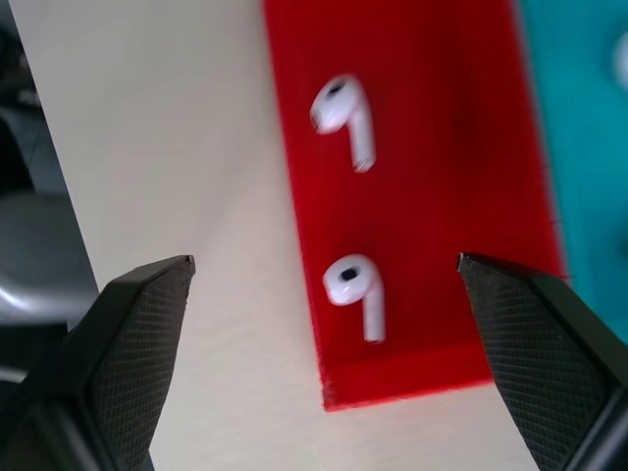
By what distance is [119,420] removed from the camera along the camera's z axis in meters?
0.062

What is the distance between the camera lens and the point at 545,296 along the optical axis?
69 millimetres

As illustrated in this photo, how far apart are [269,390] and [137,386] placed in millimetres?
135

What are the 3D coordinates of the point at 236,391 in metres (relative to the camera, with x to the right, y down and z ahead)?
(-0.037, 0.078, 0.195)

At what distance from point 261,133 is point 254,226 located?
0.163 feet

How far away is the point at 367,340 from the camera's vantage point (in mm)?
182

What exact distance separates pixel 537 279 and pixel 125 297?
0.254ft

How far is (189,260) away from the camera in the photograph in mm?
114

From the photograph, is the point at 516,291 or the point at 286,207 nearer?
the point at 516,291

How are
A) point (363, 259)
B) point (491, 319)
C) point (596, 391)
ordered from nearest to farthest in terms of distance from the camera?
point (596, 391) < point (491, 319) < point (363, 259)

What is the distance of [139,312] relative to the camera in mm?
70

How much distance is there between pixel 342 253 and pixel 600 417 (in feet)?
0.457

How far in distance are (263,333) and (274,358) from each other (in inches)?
0.54

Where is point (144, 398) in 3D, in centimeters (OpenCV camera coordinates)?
(-3.0, 3.0, 7.0)

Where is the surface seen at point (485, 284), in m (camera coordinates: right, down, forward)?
(0.041, 0.011, 0.090)

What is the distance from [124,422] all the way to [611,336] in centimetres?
8.2

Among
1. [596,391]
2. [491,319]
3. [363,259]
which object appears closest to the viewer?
[596,391]

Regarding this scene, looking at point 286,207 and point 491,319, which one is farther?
point 286,207

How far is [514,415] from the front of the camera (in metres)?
0.079

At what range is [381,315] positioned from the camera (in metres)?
0.175

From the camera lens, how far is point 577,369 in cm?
6.1

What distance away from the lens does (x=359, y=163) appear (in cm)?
19.2

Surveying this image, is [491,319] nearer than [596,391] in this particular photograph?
No
